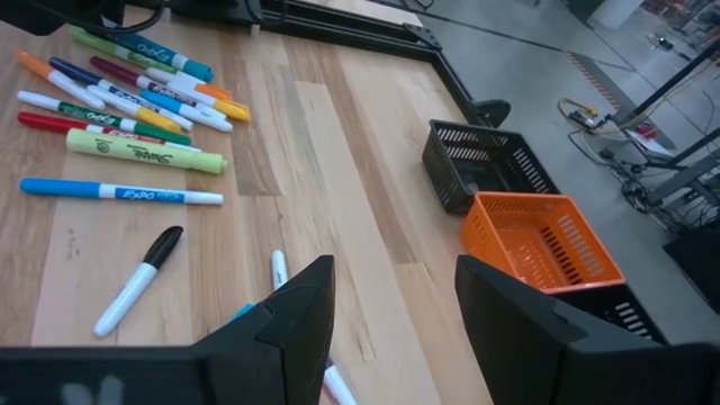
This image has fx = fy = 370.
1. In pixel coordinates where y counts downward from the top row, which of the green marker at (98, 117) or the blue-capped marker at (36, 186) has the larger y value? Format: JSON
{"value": "the blue-capped marker"}
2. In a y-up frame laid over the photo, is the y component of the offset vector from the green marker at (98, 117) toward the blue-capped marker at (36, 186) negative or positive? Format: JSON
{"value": "negative"}
